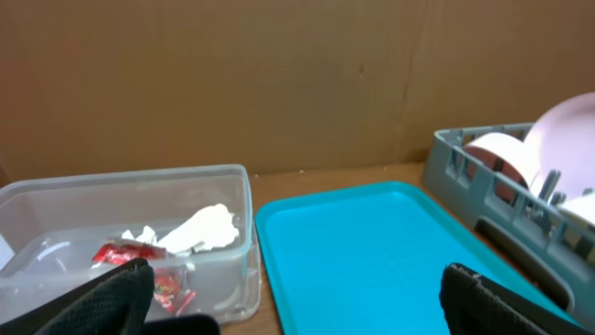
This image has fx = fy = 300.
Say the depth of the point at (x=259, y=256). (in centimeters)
~40.5 centimeters.
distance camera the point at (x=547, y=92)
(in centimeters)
~65.1 centimeters.
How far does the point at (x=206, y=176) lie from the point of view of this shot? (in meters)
~0.440 meters.
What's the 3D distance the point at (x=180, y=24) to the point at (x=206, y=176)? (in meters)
~0.249 meters.
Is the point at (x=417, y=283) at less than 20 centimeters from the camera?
Nope.
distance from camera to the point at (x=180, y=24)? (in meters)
~0.477 meters.
